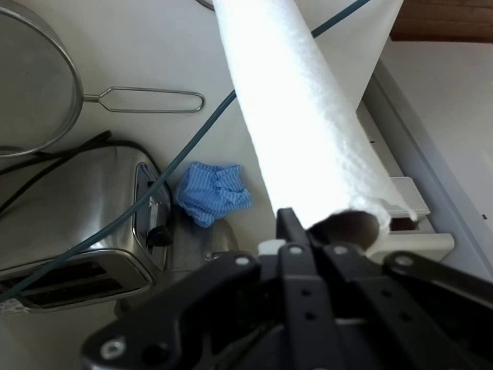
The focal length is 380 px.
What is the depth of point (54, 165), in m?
0.49
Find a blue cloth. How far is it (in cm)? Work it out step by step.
Pixel: (212, 193)
Edges: (179, 204), (238, 177)
Size in the image = √((238 − 179)² + (204 − 177)²) = 65 px
True size ≈ 11.2 cm
Depth = focal length × true size ÷ size in the image = 380 × 11.2 ÷ 65 = 65.5 cm
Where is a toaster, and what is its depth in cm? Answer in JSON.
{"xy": [78, 198], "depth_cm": 50.6}
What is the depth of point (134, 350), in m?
0.09
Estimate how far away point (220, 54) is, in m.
0.48
